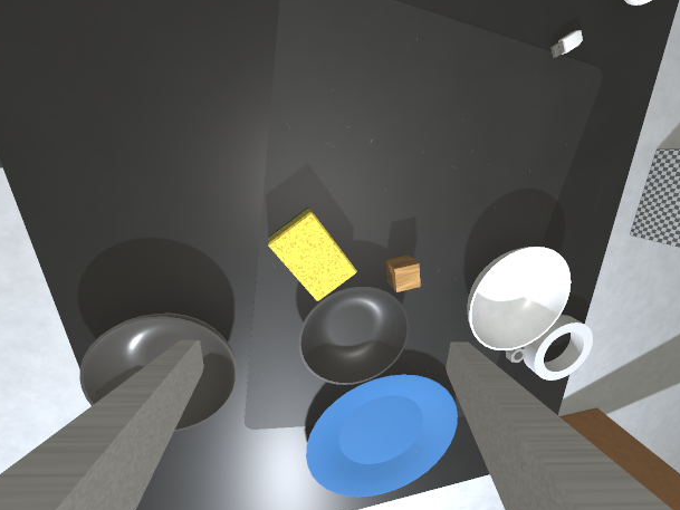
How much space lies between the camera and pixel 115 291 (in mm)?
338

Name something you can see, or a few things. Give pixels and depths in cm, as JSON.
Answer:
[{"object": "plug", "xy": [567, 44], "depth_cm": 34.1}, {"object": "block", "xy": [403, 273], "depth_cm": 36.9}, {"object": "bowl", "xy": [353, 335], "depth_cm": 41.6}, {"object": "plate", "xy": [381, 435], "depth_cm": 49.2}, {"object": "sponge", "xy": [312, 253], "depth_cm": 33.7}, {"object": "nut", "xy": [516, 355], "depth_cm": 49.6}]

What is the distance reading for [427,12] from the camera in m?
0.31

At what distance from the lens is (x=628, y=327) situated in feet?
4.99

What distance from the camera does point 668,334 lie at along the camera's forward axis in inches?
63.40

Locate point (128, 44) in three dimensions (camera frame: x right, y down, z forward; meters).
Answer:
(-0.184, -0.185, 0.272)

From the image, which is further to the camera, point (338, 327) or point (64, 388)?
point (64, 388)

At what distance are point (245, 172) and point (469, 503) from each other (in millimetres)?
2236

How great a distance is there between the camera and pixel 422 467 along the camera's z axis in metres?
0.52

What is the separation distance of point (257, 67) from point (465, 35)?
0.22 m

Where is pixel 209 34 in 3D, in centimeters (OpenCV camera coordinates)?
(-11.8, -20.1, 28.1)

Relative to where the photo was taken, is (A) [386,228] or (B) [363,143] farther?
(A) [386,228]

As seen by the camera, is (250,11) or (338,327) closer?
(250,11)

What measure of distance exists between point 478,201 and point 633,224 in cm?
141.3

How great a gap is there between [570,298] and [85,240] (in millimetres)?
658

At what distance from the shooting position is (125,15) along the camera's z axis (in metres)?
0.27

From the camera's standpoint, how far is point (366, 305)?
0.41 meters

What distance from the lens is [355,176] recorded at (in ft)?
1.15
